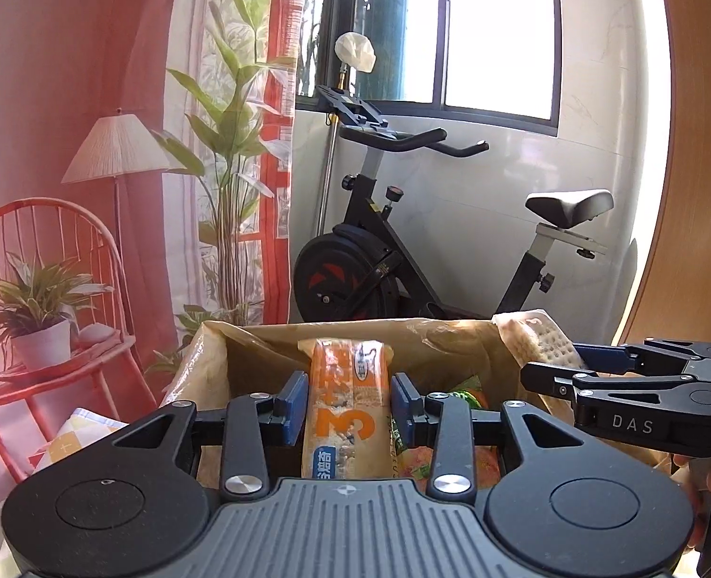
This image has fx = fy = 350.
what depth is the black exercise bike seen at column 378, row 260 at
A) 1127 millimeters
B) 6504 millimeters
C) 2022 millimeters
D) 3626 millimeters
A
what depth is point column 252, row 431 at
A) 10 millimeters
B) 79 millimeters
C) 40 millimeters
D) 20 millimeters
B
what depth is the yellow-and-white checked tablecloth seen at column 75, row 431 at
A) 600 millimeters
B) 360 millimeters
B
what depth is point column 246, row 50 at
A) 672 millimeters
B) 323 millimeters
A
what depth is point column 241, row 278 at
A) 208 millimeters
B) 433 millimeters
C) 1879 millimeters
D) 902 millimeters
D
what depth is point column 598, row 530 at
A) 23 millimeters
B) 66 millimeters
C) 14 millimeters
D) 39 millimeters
D
